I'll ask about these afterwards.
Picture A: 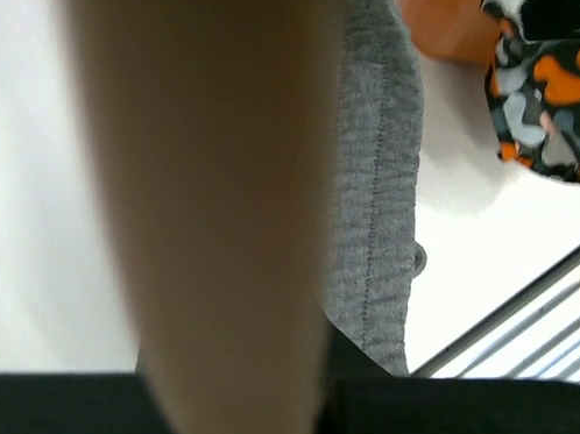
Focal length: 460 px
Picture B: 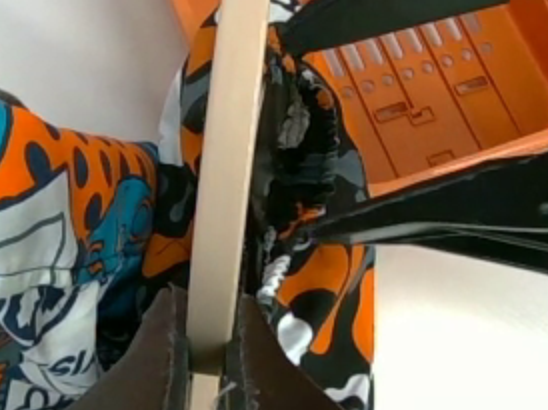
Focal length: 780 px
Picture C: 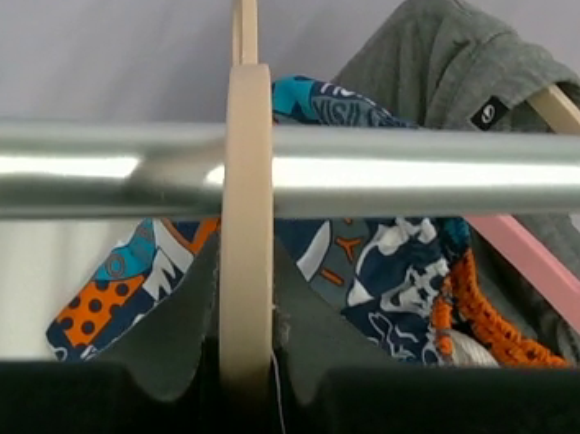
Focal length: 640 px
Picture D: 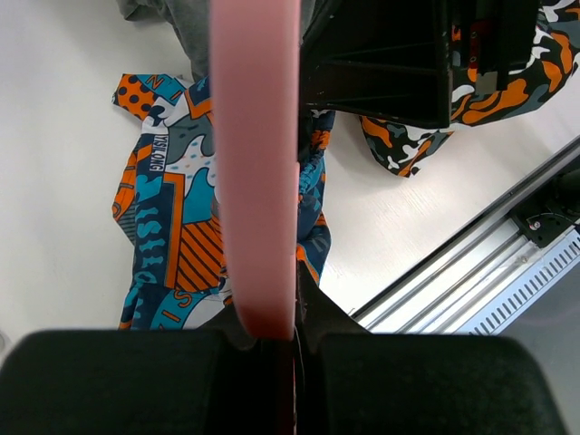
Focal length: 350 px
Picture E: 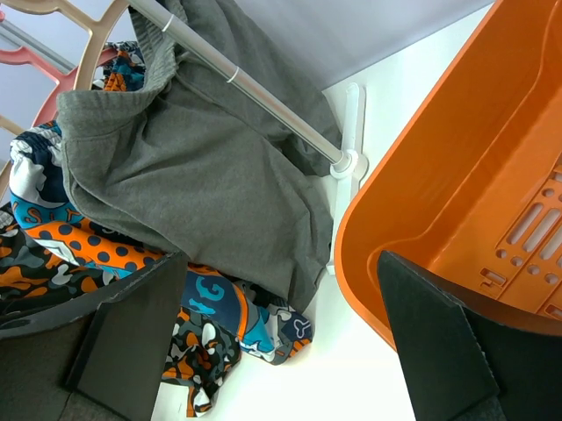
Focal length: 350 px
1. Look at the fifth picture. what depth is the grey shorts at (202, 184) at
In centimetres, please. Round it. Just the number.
42
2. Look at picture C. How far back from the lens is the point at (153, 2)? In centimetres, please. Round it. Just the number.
49
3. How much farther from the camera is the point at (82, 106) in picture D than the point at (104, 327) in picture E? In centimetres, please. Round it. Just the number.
40
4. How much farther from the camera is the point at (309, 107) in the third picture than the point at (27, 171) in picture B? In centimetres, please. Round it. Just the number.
17
